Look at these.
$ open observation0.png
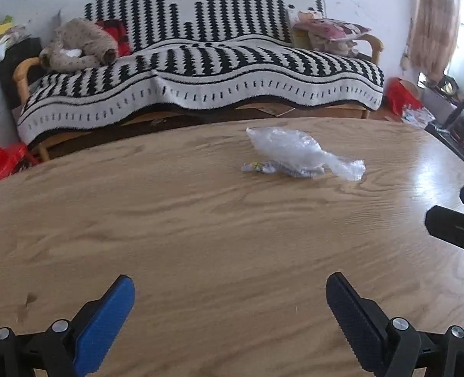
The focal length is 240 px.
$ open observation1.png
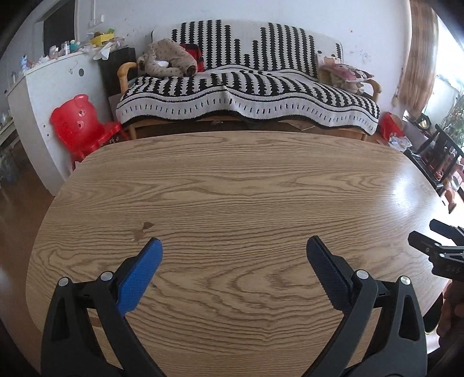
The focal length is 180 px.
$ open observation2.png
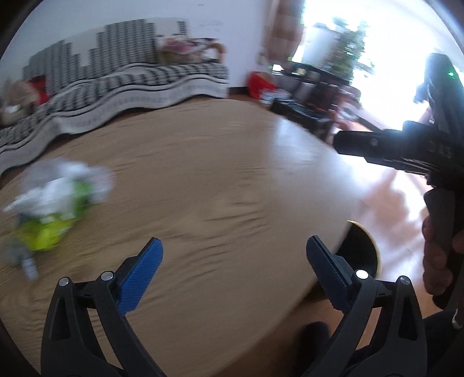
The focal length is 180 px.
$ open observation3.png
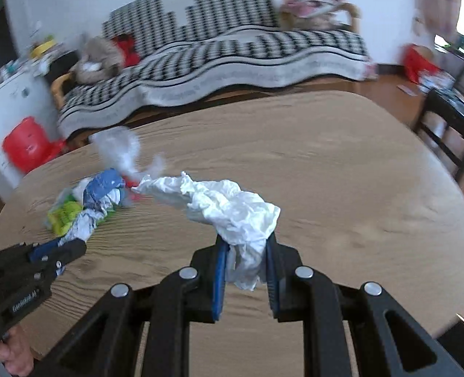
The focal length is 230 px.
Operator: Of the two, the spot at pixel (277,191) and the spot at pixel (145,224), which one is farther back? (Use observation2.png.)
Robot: The spot at pixel (277,191), by depth.
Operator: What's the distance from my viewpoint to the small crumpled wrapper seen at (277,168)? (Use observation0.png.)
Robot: 12.4 inches, roughly.
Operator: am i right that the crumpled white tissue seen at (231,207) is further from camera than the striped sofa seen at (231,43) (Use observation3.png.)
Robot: no
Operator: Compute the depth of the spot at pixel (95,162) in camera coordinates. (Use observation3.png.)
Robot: Looks like 18.4 inches.
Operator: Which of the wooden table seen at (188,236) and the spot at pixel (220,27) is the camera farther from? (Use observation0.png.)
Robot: The spot at pixel (220,27) is further away.
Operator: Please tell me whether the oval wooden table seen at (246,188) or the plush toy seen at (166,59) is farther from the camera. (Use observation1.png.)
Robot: The plush toy is more distant.
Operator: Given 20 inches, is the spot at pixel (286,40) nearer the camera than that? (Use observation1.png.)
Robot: no
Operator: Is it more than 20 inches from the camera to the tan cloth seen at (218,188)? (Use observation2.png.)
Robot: no
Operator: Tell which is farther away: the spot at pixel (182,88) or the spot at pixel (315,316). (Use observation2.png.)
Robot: The spot at pixel (182,88), I'd say.
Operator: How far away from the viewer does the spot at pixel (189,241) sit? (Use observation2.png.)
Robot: It's about 7.9 inches away.
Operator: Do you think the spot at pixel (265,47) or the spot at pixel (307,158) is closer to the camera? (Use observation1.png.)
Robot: The spot at pixel (307,158) is closest.
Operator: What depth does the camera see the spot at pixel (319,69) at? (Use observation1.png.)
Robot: Depth: 42.4 inches.
